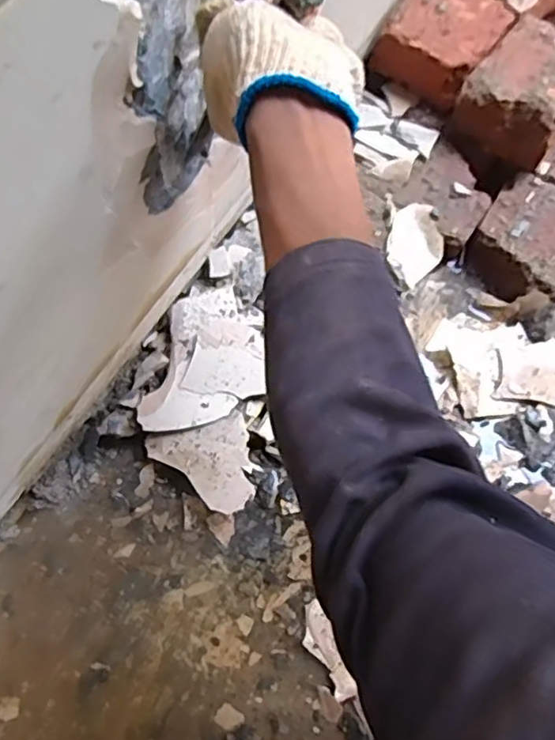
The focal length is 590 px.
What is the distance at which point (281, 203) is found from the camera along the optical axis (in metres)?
0.314

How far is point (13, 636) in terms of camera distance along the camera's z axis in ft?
1.578

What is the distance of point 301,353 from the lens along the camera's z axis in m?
0.275

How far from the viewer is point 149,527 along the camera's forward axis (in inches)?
21.24

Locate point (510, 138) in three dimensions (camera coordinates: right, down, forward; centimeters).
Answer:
(22.2, -21.7, 68.7)

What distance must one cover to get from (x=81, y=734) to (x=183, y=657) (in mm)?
114

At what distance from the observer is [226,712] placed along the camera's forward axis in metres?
0.475

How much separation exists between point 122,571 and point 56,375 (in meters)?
0.204

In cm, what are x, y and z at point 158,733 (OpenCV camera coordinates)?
(-10.4, 32.3, 45.9)

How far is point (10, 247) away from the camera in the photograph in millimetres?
329

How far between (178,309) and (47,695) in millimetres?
387

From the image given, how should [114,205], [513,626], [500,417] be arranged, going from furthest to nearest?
1. [500,417]
2. [114,205]
3. [513,626]

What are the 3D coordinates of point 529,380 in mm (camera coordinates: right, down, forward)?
(241, 20, 631)

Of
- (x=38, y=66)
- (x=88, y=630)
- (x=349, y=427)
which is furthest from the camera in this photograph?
(x=88, y=630)

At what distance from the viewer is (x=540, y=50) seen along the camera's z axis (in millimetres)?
689

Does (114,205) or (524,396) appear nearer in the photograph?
(114,205)

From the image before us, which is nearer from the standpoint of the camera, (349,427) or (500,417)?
(349,427)

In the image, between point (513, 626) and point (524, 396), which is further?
point (524, 396)

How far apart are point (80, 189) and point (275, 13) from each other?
13.5 centimetres

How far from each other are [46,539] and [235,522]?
0.606 ft

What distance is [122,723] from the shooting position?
0.460m

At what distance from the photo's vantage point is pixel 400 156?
68.9cm

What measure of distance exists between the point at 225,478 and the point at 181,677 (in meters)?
0.189
